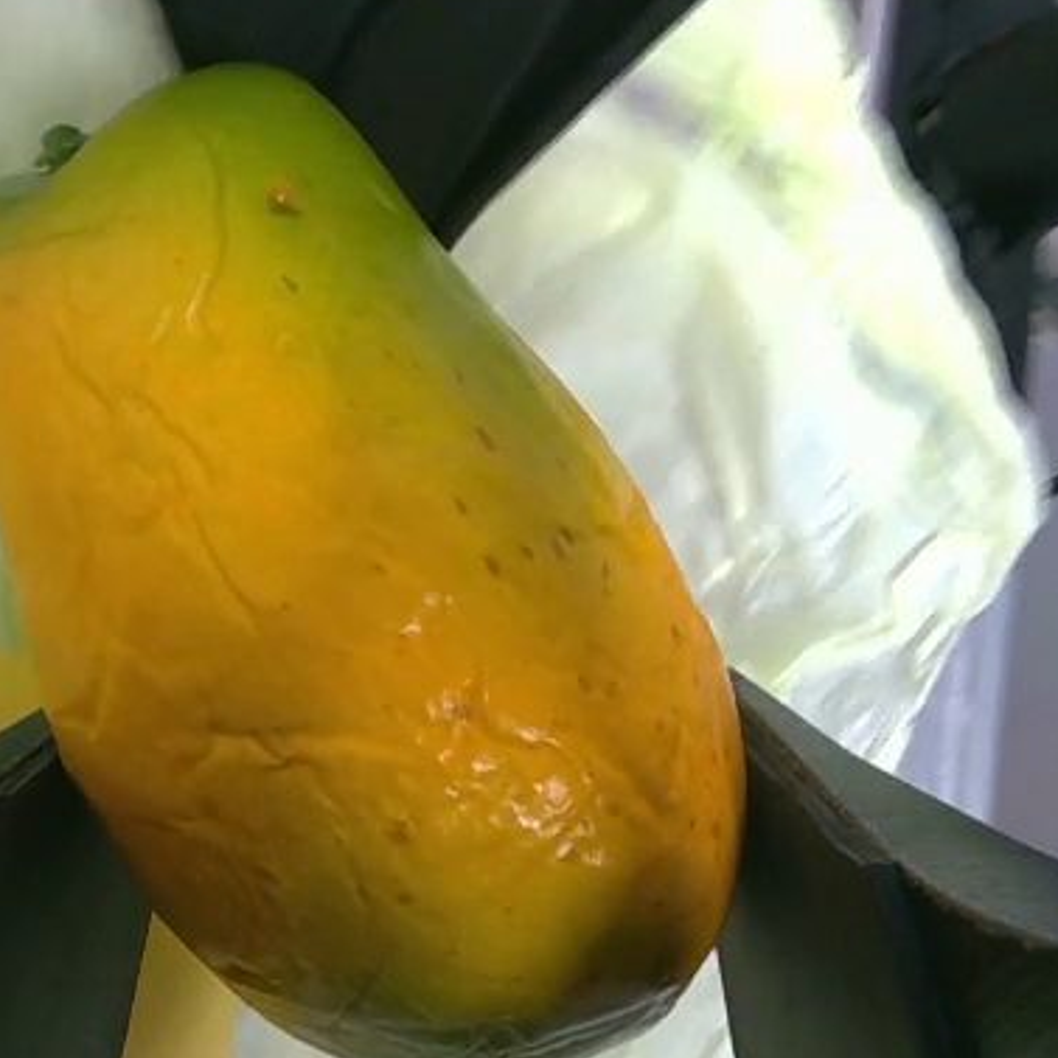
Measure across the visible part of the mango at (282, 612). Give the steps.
Actual size ~ 5.6 cm
Edge pixels: (54, 726), (609, 449)
Size in pixels = sqrt((609 - 54)**2 + (726 - 449)**2) = 620 px
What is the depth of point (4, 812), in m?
0.09
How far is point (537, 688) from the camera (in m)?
0.09
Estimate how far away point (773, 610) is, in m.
0.17
